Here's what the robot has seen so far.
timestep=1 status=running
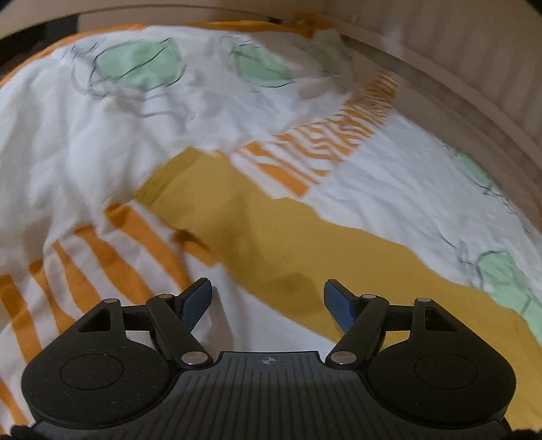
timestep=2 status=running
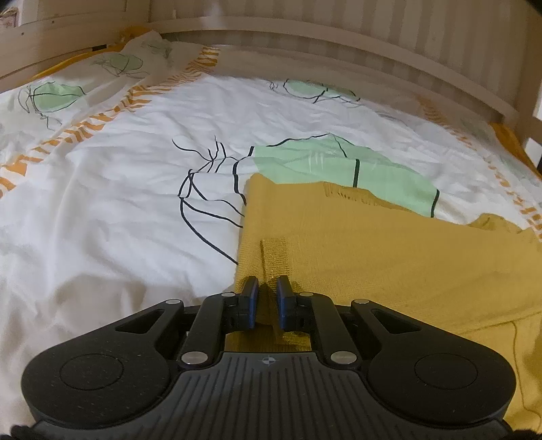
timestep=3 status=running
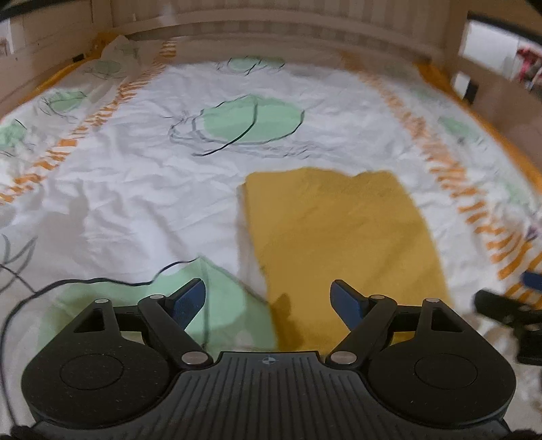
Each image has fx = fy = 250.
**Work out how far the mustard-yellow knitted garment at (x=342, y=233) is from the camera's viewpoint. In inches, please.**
approx. 9.4 in

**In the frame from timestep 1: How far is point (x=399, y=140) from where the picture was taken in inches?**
approx. 19.0 in

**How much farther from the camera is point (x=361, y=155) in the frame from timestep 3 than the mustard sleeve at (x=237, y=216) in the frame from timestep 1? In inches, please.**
7.8 in

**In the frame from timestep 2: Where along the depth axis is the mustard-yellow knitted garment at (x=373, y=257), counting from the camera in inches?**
approx. 6.5 in

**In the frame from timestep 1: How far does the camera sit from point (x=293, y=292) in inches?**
approx. 6.7 in

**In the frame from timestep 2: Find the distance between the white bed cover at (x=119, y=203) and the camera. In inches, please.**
approx. 7.0 in

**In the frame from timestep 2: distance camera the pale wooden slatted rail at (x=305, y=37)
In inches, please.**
approx. 31.5 in

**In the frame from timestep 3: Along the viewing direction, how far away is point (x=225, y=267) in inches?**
approx. 9.5 in

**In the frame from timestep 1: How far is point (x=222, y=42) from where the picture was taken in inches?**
approx. 13.3 in

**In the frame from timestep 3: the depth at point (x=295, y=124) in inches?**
approx. 18.2 in

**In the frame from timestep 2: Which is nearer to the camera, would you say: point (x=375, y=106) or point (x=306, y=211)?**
point (x=306, y=211)

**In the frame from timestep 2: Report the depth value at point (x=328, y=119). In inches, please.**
approx. 16.7 in

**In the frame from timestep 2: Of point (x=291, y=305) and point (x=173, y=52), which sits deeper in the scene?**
point (x=173, y=52)

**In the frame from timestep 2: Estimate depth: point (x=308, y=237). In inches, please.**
approx. 6.8 in

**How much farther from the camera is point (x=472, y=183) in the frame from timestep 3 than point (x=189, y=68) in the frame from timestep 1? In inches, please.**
3.5 in

